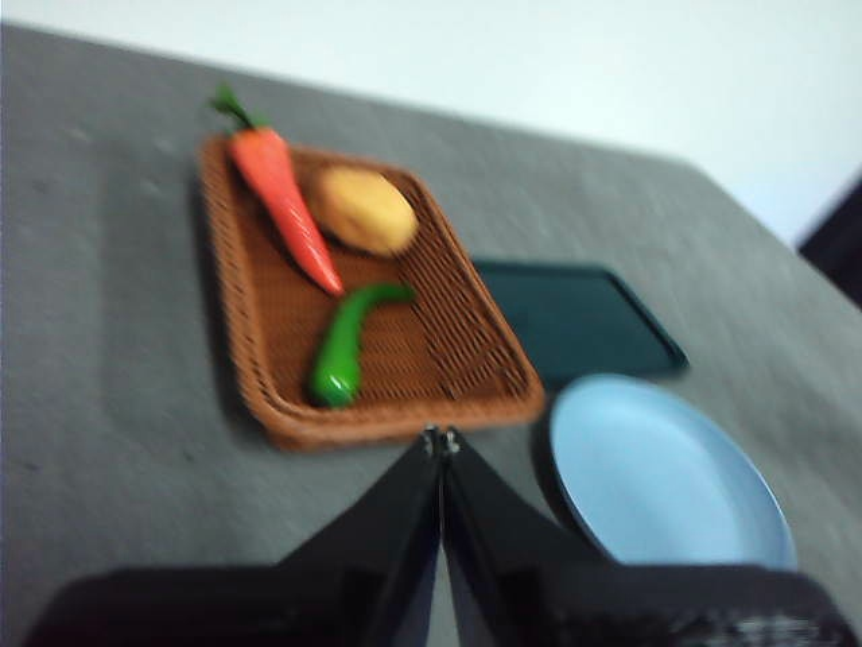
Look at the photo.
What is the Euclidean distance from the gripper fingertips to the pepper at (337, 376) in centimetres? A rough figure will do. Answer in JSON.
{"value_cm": 24}

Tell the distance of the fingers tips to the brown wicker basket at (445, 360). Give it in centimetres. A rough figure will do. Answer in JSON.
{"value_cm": 32}

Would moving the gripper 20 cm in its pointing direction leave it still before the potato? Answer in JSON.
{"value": true}

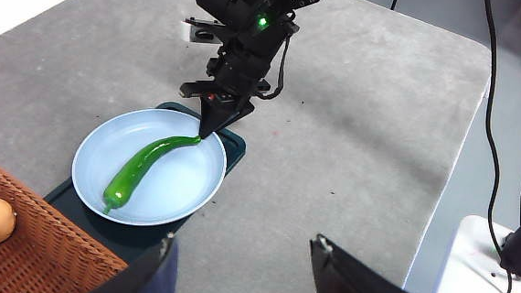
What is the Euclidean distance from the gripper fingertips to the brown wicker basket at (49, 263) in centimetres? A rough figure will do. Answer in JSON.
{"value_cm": 41}

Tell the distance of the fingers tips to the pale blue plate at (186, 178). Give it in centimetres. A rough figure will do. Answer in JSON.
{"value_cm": 45}

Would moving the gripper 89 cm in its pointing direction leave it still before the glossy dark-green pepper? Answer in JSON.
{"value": false}

